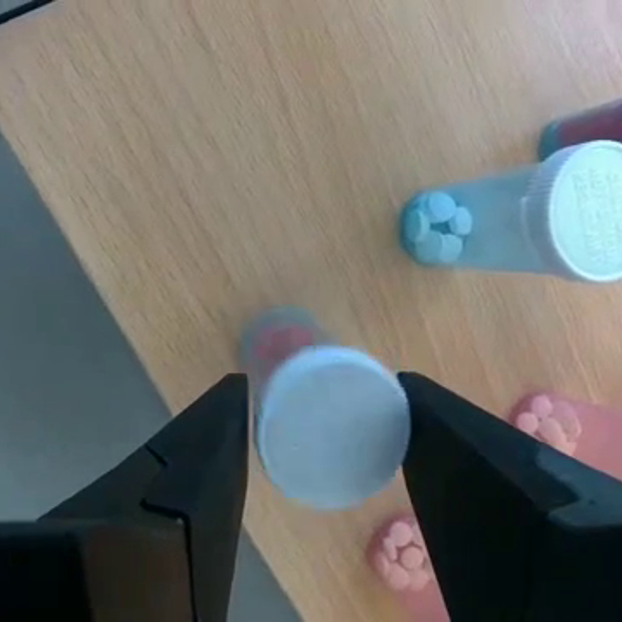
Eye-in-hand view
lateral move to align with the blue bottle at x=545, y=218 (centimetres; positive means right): +4
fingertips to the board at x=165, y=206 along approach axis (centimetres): 5
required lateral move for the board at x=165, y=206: left
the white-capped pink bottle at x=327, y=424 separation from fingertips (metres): 0.02
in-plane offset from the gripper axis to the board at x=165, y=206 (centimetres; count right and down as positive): -4, -3
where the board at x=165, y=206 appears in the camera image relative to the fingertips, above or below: above
